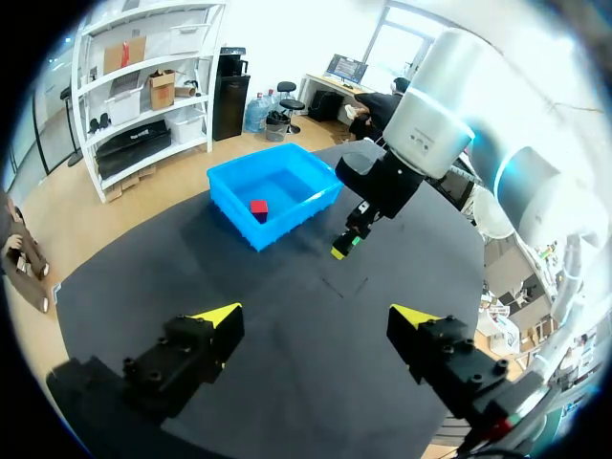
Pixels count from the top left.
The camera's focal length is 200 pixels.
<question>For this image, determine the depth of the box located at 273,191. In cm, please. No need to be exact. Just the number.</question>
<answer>42</answer>
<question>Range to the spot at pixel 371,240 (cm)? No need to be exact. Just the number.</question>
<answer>42</answer>
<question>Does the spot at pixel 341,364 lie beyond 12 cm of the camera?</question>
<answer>yep</answer>
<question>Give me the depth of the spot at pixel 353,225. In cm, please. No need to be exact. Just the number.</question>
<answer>27</answer>
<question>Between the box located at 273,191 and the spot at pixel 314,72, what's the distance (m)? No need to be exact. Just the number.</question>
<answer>2.69</answer>
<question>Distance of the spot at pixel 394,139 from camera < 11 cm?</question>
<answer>nope</answer>
